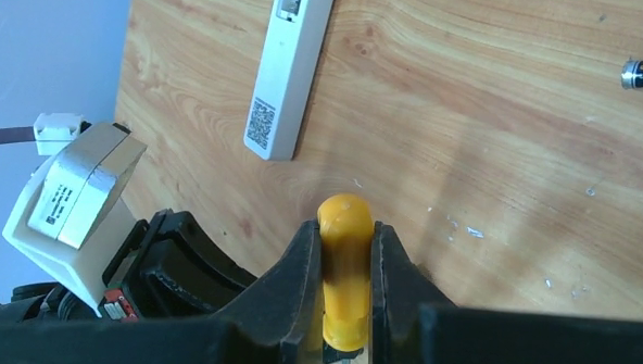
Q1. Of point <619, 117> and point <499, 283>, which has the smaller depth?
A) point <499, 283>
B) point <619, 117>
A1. B)

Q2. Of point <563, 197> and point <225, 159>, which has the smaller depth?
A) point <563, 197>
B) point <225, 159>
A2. A)

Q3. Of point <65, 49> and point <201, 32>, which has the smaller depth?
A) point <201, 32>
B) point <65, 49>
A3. A)

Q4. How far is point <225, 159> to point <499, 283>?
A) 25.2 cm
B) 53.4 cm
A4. A)

